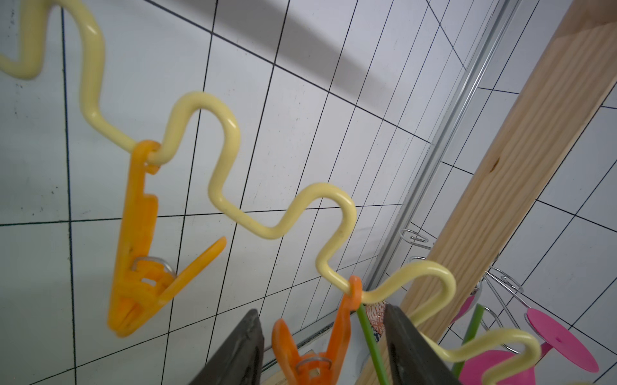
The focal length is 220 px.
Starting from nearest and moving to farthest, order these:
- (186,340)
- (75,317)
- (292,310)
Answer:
(75,317) < (186,340) < (292,310)

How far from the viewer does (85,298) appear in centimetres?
19.6

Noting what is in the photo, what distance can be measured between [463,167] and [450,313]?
1.256 feet

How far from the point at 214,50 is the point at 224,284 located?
0.852 feet

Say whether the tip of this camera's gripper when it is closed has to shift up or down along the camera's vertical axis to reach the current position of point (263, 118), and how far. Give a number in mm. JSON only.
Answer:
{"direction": "up", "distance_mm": 125}

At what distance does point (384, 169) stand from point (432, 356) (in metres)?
0.390

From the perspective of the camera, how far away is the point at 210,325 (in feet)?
1.021

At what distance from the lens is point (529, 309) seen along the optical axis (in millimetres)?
308

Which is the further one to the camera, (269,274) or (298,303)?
(298,303)

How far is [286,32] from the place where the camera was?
206 mm

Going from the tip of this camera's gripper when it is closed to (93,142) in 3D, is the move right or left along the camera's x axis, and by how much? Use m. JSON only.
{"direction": "left", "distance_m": 0.163}

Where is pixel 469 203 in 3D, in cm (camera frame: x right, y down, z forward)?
(14.1, 0.9, 20.2)

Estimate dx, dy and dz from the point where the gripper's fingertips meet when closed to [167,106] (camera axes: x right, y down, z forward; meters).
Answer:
(-0.122, -0.116, 0.079)

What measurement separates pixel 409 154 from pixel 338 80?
0.266 m

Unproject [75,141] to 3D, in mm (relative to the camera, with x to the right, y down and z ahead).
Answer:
(-169, -34, 151)

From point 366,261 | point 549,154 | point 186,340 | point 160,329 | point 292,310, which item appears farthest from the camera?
point 366,261

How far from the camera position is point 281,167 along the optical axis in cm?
27.2

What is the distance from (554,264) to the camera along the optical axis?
1.292 ft

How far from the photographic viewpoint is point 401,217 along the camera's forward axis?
575 millimetres

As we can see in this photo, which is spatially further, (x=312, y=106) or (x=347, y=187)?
(x=347, y=187)

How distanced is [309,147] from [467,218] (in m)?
0.189

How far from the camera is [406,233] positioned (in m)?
0.586

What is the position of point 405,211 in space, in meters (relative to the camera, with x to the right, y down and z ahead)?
(0.226, 0.045, 0.568)

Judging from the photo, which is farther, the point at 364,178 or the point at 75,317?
the point at 364,178

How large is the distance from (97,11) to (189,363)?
384mm

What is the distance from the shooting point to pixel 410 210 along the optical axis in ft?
1.848

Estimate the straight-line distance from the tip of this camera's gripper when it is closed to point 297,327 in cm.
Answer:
46.3
